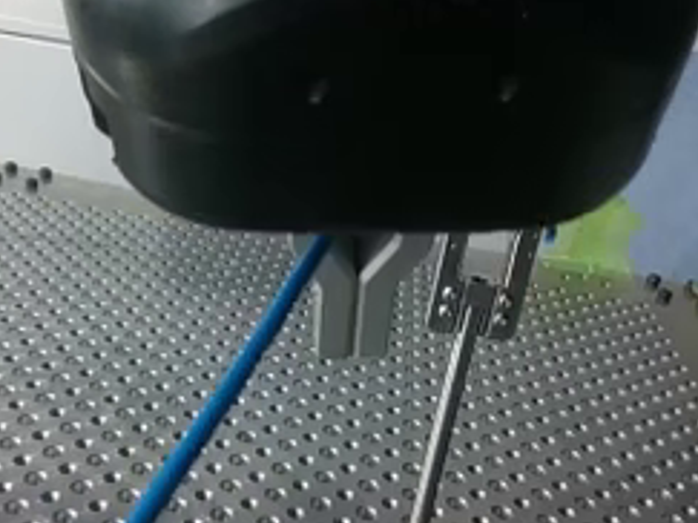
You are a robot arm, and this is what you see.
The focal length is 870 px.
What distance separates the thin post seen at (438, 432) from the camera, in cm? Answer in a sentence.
In this image, the depth of the thin post seen at (438, 432) is roughly 32.9 cm.
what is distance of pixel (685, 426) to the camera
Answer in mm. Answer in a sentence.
The camera sees pixel (685, 426) at a depth of 497 mm.
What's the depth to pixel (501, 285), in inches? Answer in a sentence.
The camera is separated from pixel (501, 285) by 12.1 in.
